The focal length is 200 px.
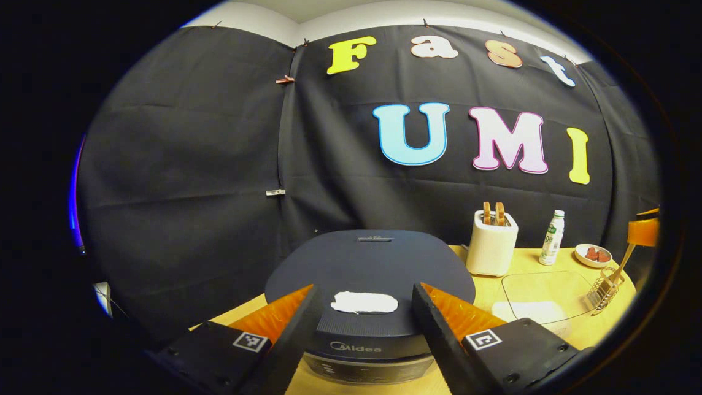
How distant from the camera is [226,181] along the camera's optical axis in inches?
27.64

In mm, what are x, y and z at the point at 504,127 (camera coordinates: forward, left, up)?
(581, -628, 345)

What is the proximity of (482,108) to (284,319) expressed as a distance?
3.098 feet

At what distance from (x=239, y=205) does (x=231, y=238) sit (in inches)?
6.44

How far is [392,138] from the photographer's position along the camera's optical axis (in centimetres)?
77.5

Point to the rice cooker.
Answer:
[369,273]

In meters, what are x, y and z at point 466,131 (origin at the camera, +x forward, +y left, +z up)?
(0.665, -0.465, 0.318)

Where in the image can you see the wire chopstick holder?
[602,289]

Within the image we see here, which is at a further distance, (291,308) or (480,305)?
(480,305)

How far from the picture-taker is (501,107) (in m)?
0.571

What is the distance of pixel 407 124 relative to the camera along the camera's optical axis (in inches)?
29.54

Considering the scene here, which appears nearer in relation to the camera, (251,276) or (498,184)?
(498,184)

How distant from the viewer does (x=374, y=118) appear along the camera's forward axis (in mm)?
796

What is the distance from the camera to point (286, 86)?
0.950 meters

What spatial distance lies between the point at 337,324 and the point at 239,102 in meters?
1.006

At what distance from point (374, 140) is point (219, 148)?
0.665 m

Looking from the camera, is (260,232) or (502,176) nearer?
(502,176)

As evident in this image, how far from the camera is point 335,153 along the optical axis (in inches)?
34.03

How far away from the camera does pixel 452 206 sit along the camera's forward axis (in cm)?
72.3
